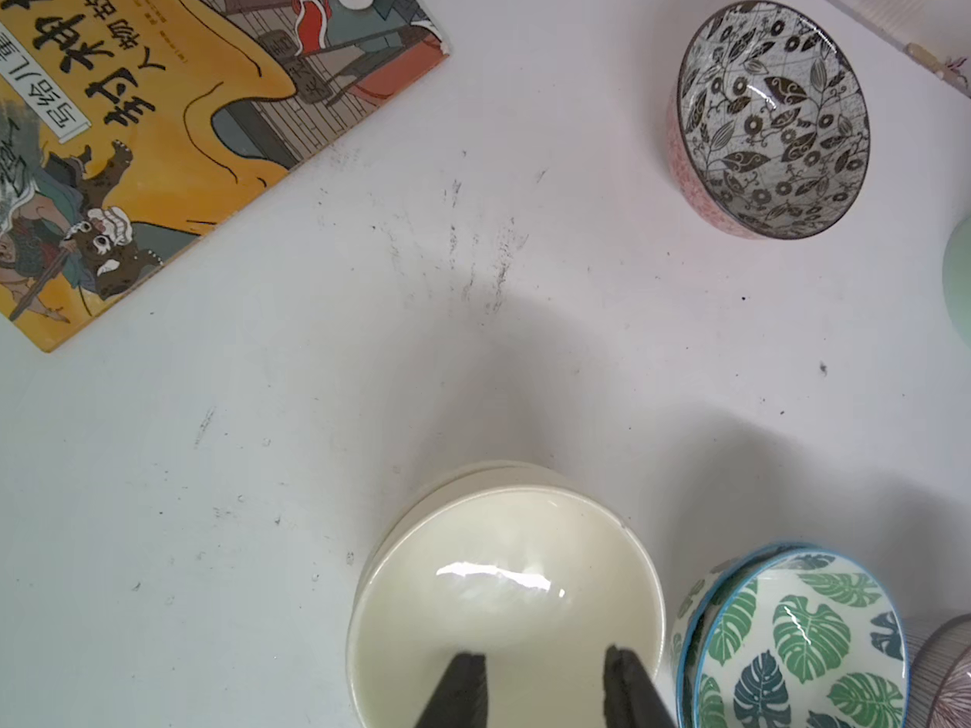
[request] In the end effector's frame, what displacement reaches the picture book located at (x=96, y=85) (cm)? Format: JSON Count right and up and forward as positive.
[reply] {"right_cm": -19.4, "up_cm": 9.4, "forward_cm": 19.1}
